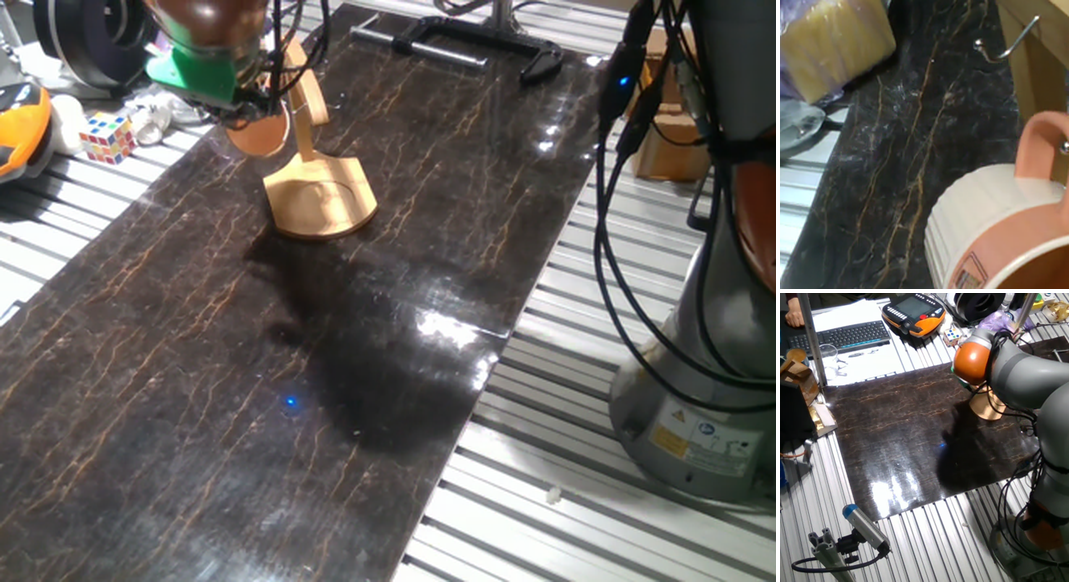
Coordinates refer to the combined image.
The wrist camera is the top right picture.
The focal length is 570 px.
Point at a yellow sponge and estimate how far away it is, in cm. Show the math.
Pixel: (839, 43)
Opposite edges: (786, 66), (883, 7)
Size in the image = sqrt((883 - 786)^2 + (66 - 7)^2) = 114 px
True size: about 10.1 cm
Distance = focal length * true size / size in the image = 570 * 10.1 / 114 = 50.5 cm
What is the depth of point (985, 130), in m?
0.47
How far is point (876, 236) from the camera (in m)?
0.46
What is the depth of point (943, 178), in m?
0.46
